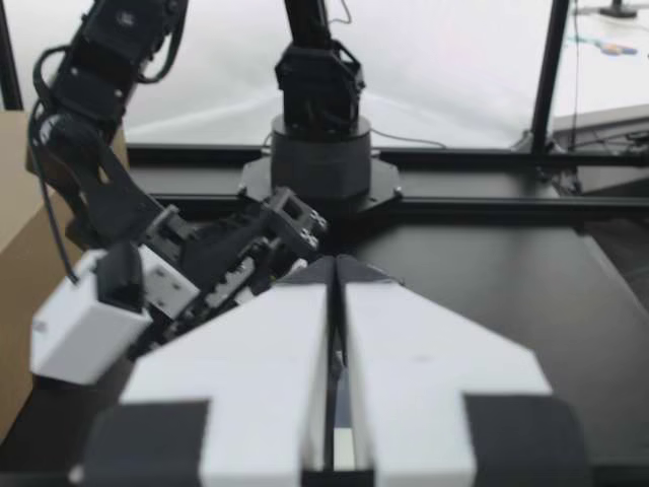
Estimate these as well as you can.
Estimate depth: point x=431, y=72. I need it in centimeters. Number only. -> 100.4
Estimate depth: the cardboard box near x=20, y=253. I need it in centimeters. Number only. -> 47.6
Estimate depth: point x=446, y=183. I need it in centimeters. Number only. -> 85.9
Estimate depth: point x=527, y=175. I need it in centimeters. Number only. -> 88.5
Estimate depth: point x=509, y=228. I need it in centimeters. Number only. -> 75.3
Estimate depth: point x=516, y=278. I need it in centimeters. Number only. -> 66.0
